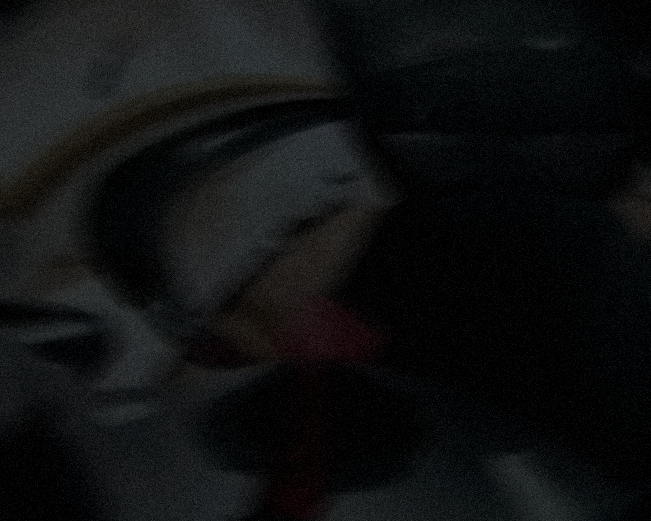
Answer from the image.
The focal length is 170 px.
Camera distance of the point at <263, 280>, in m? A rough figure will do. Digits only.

1.21

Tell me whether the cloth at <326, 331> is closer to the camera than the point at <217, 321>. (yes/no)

yes

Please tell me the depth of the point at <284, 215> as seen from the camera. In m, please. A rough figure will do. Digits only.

1.54

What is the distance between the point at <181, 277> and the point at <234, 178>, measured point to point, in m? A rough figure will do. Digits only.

0.78

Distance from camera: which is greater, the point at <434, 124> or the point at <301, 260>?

point at <301, 260>

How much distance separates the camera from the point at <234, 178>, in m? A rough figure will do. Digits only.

1.12

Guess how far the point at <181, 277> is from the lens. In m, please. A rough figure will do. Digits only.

0.90

